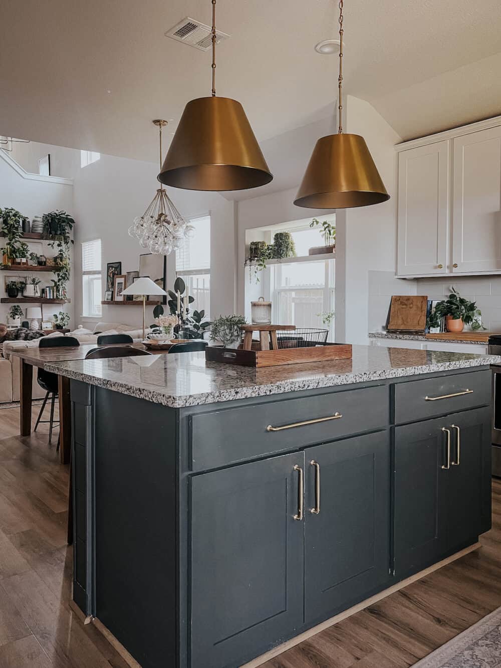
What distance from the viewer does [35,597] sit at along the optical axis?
6.84 feet

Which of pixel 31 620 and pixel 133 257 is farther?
pixel 133 257

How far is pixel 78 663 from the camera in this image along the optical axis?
66.6 inches

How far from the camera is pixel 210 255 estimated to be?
6.91 meters

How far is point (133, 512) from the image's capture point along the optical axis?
1.65 metres

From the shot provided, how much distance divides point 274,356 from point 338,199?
882 millimetres

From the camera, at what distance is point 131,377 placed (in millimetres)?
1773

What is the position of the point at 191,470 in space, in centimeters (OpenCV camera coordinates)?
(-16, 38, 144)

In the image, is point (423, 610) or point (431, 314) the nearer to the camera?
point (423, 610)

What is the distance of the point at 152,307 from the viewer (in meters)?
8.23

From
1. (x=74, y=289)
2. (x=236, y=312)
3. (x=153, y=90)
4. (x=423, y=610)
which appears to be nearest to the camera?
(x=423, y=610)

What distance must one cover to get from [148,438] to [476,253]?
10.9 ft

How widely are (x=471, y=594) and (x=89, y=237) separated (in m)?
9.66

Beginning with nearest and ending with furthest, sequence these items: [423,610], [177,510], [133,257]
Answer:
[177,510]
[423,610]
[133,257]

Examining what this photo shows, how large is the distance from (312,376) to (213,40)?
3.90ft

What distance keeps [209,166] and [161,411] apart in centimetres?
105

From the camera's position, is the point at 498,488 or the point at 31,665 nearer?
the point at 31,665

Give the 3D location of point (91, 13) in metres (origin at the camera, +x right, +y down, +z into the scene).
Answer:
(-0.91, -1.84, 2.99)

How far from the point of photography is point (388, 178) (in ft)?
14.8

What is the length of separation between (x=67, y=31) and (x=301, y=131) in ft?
7.22

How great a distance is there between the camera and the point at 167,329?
15.9 feet

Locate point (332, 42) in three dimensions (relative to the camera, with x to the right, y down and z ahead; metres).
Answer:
(0.52, -1.83, 3.29)

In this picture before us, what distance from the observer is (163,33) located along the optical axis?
3193 mm
